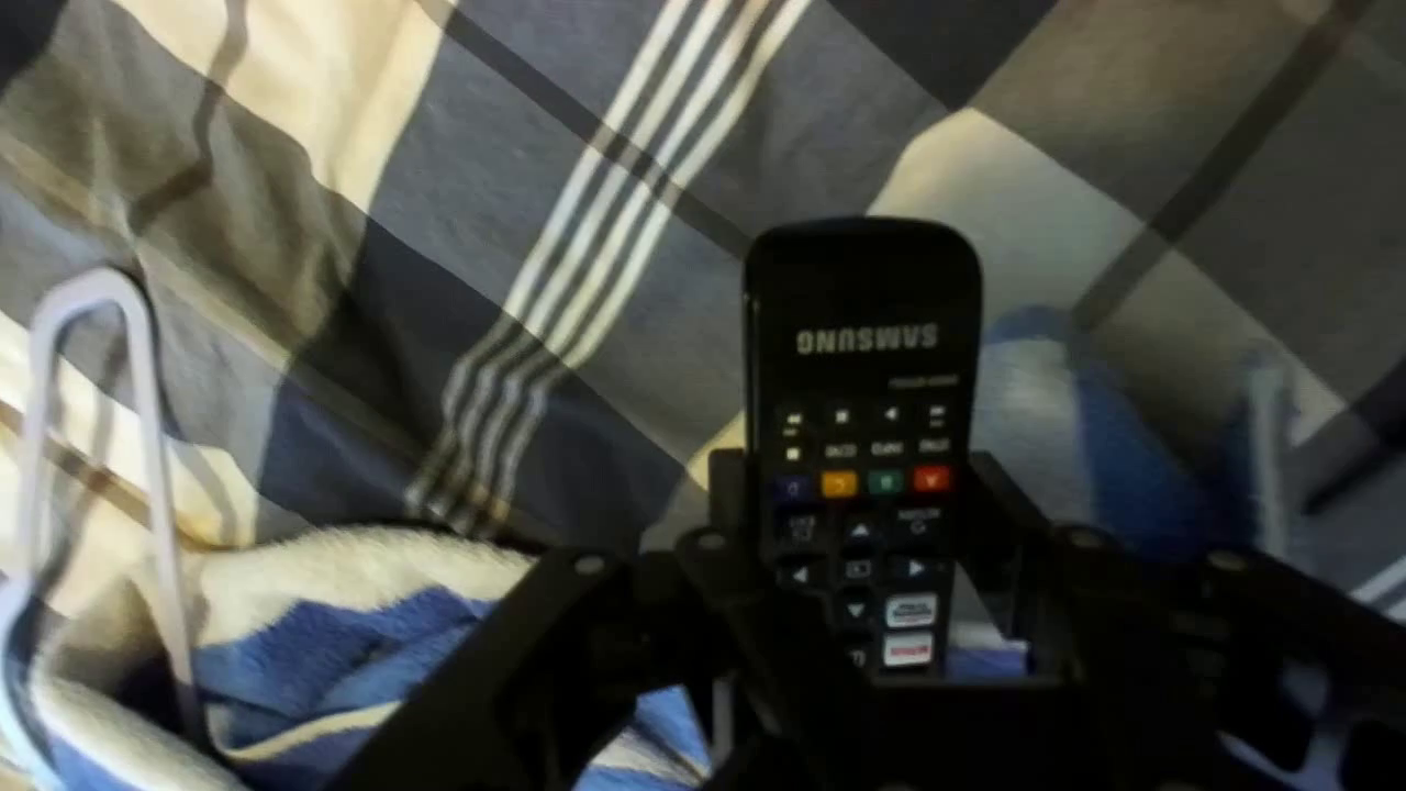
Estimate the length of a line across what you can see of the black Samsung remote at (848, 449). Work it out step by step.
Actual span ≈ 4.1 cm
Endpoints: (746, 444), (968, 455)
Span in pixels = √((968 - 746)² + (455 - 444)²) = 222 px
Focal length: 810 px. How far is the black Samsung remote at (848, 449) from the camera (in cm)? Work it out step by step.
Depth = focal length × actual span / span in pixels = 810 × 4.1 / 222 = 15.0 cm
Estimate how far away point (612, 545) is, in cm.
32.1
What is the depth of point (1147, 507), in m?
0.237
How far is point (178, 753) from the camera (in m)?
0.332
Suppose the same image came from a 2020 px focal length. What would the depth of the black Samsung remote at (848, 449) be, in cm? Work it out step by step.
Depth = focal length × actual span / span in pixels = 2020 × 4.1 / 222 = 37.3 cm
